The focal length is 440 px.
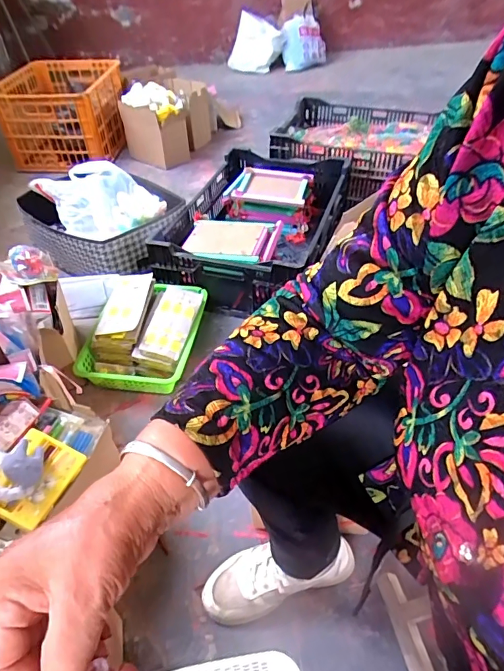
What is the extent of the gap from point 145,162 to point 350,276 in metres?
1.886

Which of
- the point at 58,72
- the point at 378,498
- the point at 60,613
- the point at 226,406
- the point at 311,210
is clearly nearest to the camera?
the point at 60,613

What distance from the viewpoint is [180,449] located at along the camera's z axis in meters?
0.260

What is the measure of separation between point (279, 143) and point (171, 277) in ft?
2.078

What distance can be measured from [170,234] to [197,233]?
104 mm

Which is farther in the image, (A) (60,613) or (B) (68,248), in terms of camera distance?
(B) (68,248)

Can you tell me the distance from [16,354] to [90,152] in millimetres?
1578

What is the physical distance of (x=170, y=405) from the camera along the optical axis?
0.944ft

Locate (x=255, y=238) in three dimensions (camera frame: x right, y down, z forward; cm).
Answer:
(0.9, -24.1, 110.6)

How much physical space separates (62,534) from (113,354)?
79.6 cm

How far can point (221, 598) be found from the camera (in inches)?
25.49

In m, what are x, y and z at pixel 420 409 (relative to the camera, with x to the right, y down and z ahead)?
(0.108, 0.048, 0.283)

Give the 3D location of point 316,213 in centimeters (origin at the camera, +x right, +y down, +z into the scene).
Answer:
(21.7, -41.2, 151.0)

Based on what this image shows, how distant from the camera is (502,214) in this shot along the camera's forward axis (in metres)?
0.208

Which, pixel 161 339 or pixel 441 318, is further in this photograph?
pixel 161 339

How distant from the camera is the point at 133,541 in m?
0.228

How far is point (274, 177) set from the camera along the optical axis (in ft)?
4.620

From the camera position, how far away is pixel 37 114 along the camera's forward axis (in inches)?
74.68

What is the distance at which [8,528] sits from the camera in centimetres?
57.0

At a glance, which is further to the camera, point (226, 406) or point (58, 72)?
point (58, 72)

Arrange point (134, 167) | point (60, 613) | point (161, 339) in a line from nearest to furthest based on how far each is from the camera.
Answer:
point (60, 613), point (161, 339), point (134, 167)

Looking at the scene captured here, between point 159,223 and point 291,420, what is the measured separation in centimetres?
100.8

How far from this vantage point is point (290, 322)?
339mm
